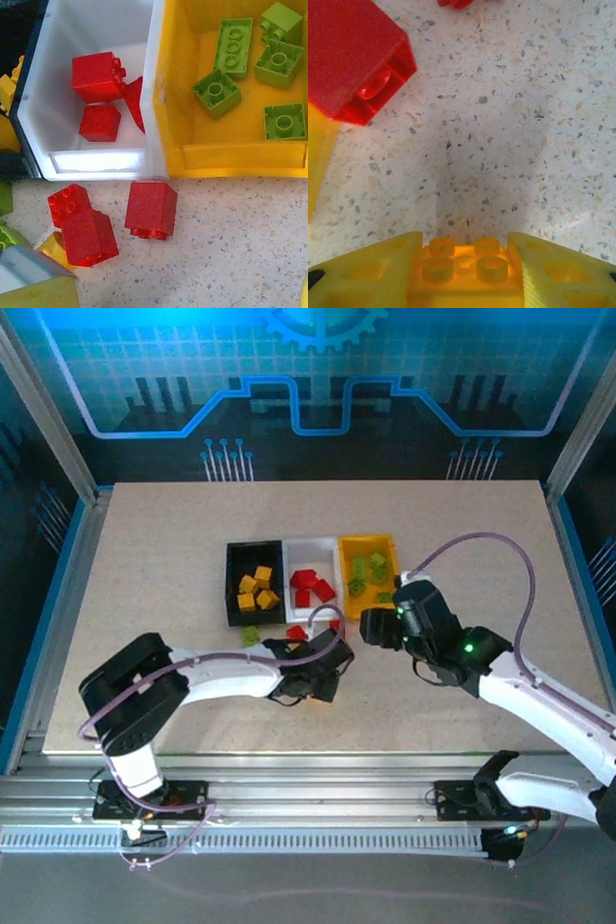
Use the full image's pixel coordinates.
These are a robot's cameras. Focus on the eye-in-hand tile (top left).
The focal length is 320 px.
Does reaching the yellow bin near column 247, row 160 mean moving the hand left or right? Return JSON. -> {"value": "right"}
The white bin near column 101, row 163 on the left side of the tool? Return JSON. -> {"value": true}
remaining end effector advance to the yellow bin near column 247, row 160 in meters? A rough figure will do. Return JSON. -> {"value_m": 0.15}
Estimate the distance between the camera and the white bin near column 101, row 163. Use meters. A rough figure will do. Return JSON. -> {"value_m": 0.27}
